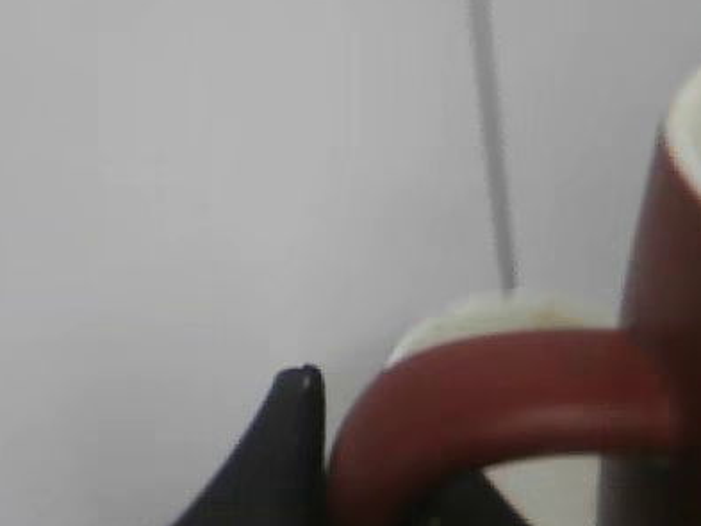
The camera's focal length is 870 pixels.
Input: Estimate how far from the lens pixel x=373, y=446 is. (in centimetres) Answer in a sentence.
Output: Pixel x=373, y=446 has a depth from the camera of 8.2 cm.
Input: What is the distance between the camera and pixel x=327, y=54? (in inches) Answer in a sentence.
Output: Pixel x=327, y=54 lies at roughly 12.0 in from the camera.
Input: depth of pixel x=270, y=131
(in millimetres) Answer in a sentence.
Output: The range from the camera to pixel x=270, y=131 is 314 mm.
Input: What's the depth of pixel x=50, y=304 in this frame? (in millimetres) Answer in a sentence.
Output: Measured from the camera, pixel x=50, y=304 is 323 mm away.
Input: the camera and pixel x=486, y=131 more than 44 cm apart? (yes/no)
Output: no
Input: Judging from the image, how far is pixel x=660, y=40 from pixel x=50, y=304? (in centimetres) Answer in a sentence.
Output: Between pixel x=660, y=40 and pixel x=50, y=304, the distance is 25.1 cm.
